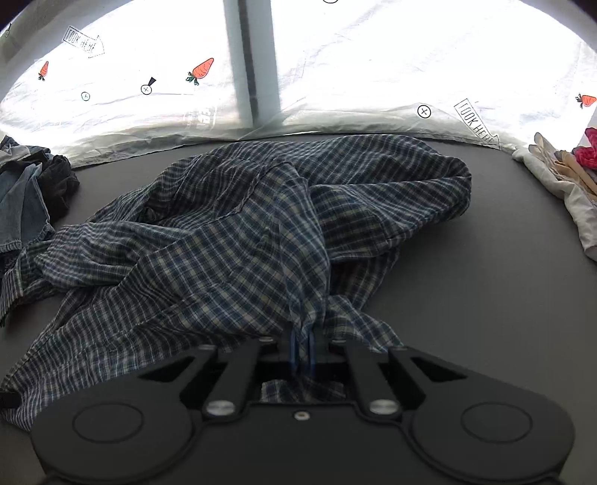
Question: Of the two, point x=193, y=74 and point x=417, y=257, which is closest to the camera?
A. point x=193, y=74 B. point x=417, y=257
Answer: B. point x=417, y=257

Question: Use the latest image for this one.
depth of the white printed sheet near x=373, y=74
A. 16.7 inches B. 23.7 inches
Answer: A. 16.7 inches

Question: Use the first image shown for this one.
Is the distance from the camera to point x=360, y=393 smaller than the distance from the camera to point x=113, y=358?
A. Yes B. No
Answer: A. Yes

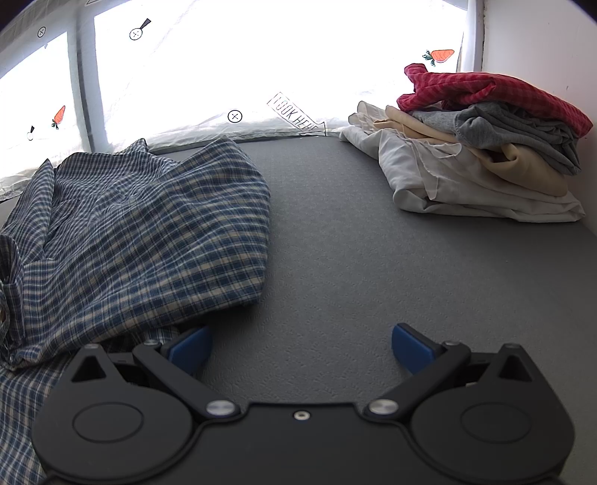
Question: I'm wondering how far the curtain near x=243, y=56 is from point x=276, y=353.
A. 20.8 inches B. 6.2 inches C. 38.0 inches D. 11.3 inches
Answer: A. 20.8 inches

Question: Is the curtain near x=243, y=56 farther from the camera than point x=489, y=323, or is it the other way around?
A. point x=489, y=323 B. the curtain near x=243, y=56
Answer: B. the curtain near x=243, y=56

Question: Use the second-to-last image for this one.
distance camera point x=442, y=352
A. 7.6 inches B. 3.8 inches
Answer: A. 7.6 inches

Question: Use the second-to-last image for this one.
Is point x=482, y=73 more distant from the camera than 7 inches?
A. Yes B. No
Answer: A. Yes

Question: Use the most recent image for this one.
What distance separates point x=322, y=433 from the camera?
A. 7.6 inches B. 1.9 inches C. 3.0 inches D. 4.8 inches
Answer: B. 1.9 inches

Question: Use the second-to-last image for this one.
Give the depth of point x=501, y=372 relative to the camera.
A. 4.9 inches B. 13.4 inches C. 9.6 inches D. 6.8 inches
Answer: D. 6.8 inches

